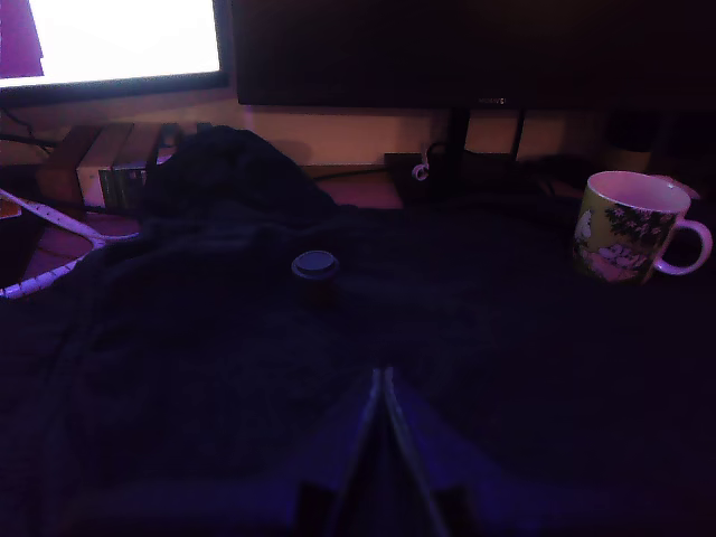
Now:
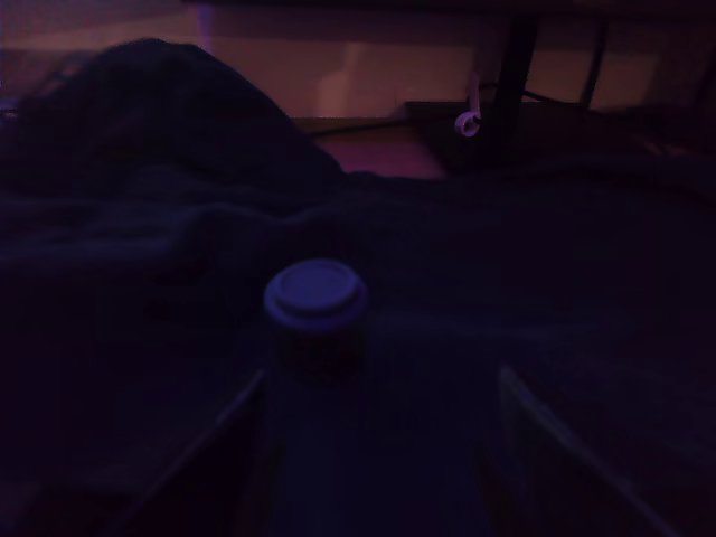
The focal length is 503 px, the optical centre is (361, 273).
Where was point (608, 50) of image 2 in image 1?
[527, 118]
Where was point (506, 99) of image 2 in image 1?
[452, 152]
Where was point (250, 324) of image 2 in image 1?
[281, 284]
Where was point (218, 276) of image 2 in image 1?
[266, 260]
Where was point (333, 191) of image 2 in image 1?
[328, 216]
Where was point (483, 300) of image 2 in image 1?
[405, 276]
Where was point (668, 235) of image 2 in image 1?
[523, 244]
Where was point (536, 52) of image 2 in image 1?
[474, 120]
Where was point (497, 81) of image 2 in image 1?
[446, 140]
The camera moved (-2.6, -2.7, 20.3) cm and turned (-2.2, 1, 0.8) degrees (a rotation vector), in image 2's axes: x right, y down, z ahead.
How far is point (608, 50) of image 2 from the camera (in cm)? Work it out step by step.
Same point in image 1: (527, 118)
Lens distortion: small
Without the rotation = (527, 118) rotated by (2.2, -1, -0.8) degrees = (517, 95)
Parallax in x = 517 − 608 = -91 px
Pixels from centre = 517 − 361 = 156 px
Depth = (focal length × move right − pixels from centre × move ahead) / parallax = (503 × (-2.6) − 156 × 20.3) / (-91) = (-1307.8 − 3166.8) / (-91) = -4474.6 / (-91) = 49.2 cm
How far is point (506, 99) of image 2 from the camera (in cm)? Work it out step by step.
Same point in image 1: (452, 152)
Lens distortion: small
Without the rotation = (452, 152) rotated by (2.2, -1, -0.8) degrees = (442, 131)
Parallax in x = 442 − 506 = -64 px
Pixels from centre = 442 − 361 = 81 px
Depth = (focal length × move right − pixels from centre × move ahead) / parallax = (503 × (-2.6) − 81 × 20.3) / (-64) = (-1307.8 − 1644.3) / (-64) = -2952.1 / (-64) = 46.1 cm
